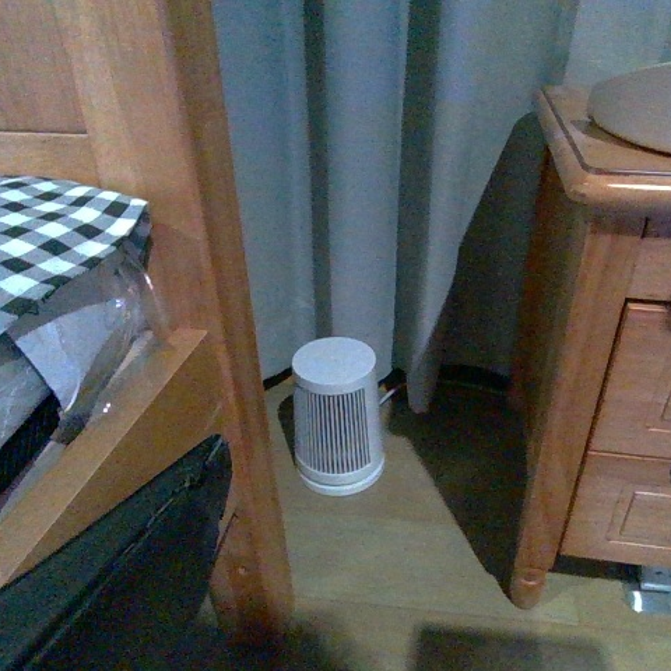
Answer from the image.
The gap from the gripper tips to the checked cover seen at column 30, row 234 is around 24.6 centimetres.
